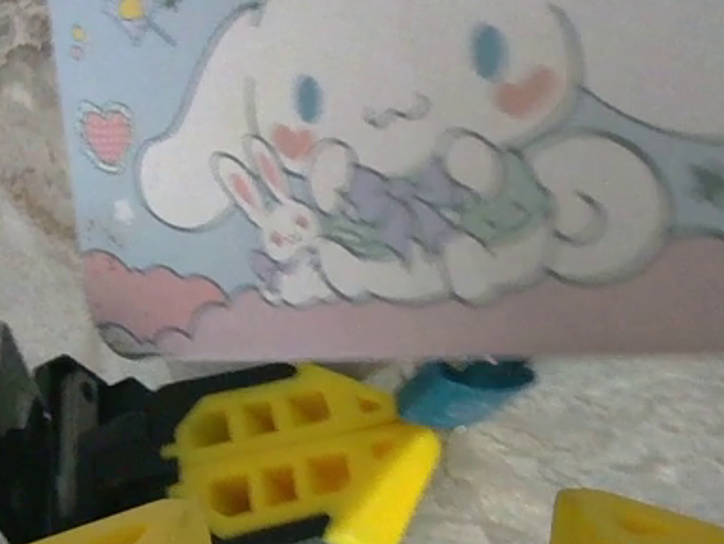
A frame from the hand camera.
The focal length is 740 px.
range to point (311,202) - 5.1 inches
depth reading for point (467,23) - 4.3 inches
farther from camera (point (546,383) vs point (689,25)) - point (546,383)
